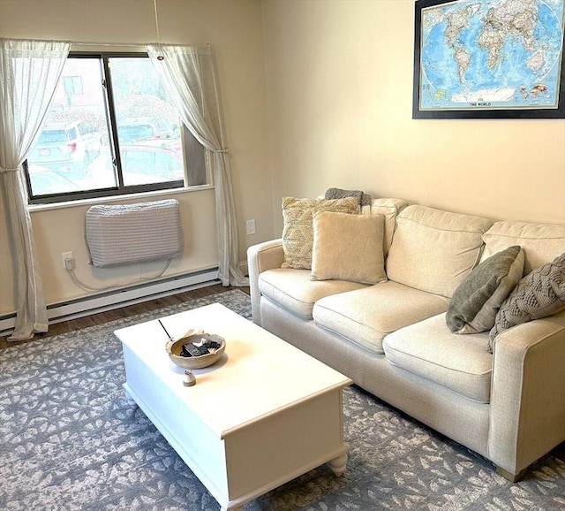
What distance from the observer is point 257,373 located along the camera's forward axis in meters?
2.25

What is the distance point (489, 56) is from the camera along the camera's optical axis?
9.73ft

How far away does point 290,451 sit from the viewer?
2.08m

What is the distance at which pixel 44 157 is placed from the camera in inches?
157

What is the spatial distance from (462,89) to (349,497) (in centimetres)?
229

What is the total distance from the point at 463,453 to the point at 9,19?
3.76 metres

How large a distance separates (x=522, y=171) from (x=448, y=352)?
4.15 feet

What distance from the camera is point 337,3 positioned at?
3.85 metres

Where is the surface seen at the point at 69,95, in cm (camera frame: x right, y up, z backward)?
(-156, 117, -399)

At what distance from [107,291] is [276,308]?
5.34 feet

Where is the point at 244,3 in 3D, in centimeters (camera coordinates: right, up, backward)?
(-32, 208, -452)

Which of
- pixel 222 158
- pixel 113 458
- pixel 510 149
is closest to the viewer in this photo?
pixel 113 458

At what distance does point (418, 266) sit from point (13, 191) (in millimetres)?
2734

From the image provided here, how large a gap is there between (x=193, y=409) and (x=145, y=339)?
2.41 ft

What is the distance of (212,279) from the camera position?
190 inches

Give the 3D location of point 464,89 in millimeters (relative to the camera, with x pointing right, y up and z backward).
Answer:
(1046, 950, -3135)

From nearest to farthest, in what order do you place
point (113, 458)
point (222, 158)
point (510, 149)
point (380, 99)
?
point (113, 458), point (510, 149), point (380, 99), point (222, 158)

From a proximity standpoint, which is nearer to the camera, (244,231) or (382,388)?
(382,388)

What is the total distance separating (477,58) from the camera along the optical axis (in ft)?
9.93

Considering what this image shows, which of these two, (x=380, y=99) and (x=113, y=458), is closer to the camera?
(x=113, y=458)

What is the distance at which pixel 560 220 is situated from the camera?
9.35 feet

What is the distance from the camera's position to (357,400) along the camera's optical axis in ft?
9.21

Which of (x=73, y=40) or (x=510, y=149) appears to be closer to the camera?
(x=510, y=149)
